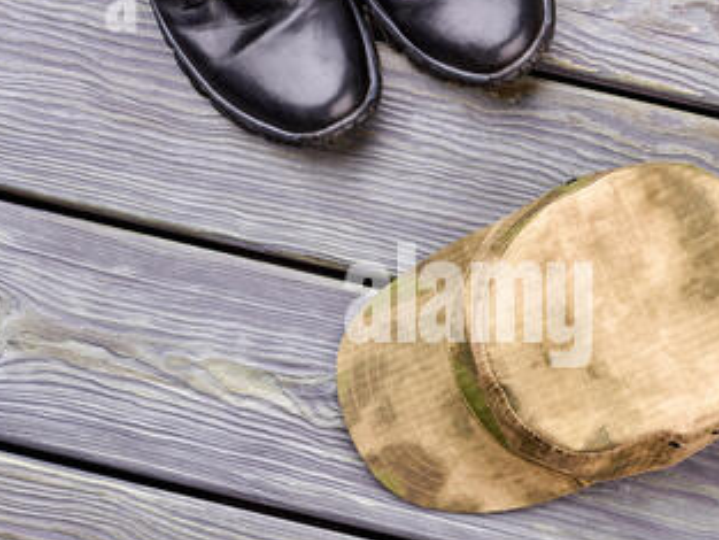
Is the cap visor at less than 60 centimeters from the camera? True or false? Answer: False
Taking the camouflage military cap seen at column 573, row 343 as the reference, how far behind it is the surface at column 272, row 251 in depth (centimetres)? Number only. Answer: 11.6
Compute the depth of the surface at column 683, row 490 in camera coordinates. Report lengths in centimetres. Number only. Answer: 77.0
